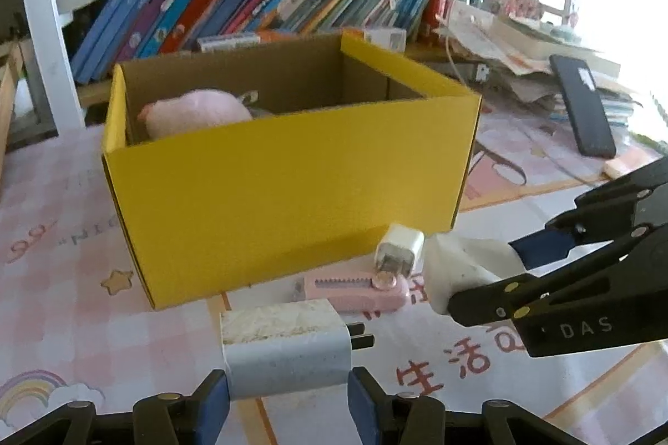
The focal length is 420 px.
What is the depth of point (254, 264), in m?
0.27
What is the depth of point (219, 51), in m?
0.35
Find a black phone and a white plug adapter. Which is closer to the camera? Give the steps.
Black phone: pixel (585, 103), depth ≈ 44.3 cm
White plug adapter: pixel (288, 347), depth ≈ 14.7 cm
Depths: 14.7 < 44.3
Closer to the camera: white plug adapter
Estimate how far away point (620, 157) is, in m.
0.43
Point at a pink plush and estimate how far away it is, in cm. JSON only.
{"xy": [196, 114], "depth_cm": 26.6}
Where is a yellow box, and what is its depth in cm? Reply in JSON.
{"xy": [291, 183], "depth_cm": 23.5}
